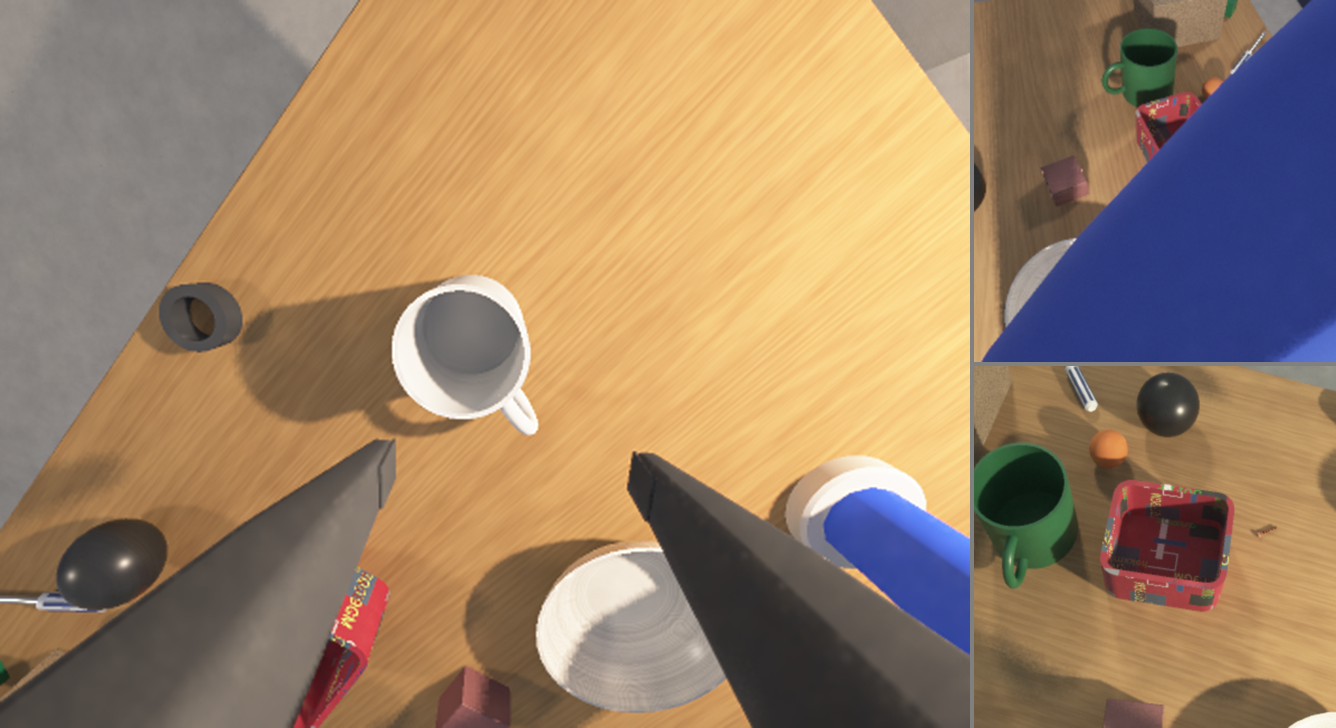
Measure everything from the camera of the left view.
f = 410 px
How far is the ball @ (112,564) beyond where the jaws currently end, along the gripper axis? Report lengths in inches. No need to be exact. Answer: Roughly 5 inches.
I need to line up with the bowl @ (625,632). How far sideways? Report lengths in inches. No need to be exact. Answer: Best guess: 4 inches to the right.
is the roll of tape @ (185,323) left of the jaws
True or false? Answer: true
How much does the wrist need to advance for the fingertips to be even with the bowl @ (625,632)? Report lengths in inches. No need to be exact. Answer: Around 7 inches to go.
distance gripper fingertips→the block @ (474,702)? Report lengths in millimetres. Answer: Around 353 millimetres, I'd say.
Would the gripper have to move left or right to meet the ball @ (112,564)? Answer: Easy: left.
